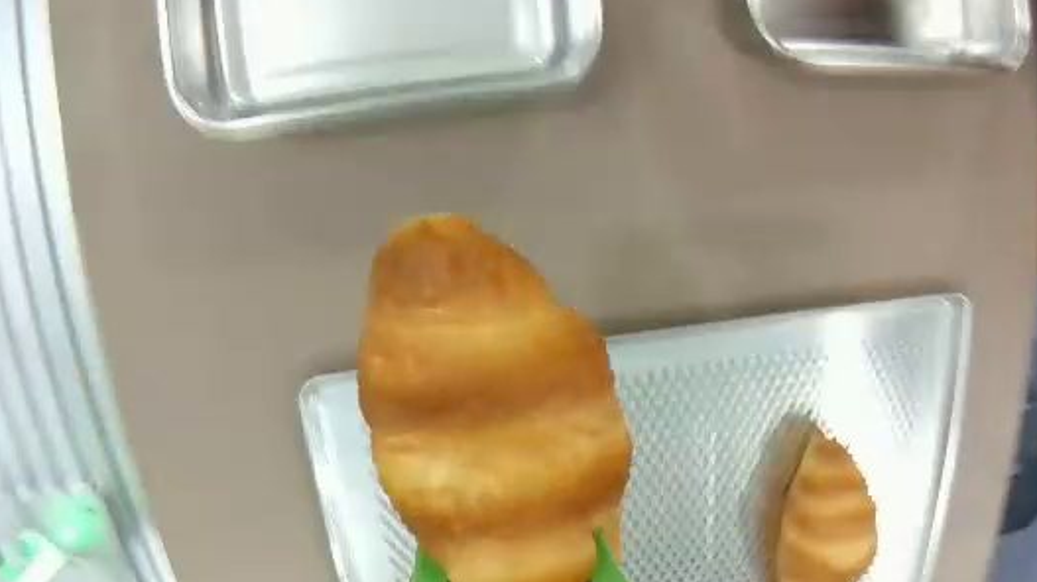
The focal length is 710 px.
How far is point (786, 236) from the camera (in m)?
0.374
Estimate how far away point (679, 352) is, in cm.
38.5
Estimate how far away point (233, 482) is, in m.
0.379
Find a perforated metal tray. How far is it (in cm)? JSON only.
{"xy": [713, 396], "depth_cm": 39.6}
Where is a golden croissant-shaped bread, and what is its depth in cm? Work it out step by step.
Position in the image: (502, 447)
Endpoints: (406, 521), (629, 463)
Size in the image = sqrt((629 - 406)**2 + (521 - 463)**2) = 230 px
Real size ~ 3.9 cm
Distance from the camera = focal length * real size / size in the image = 710 * 3.9 / 230 = 12.0 cm
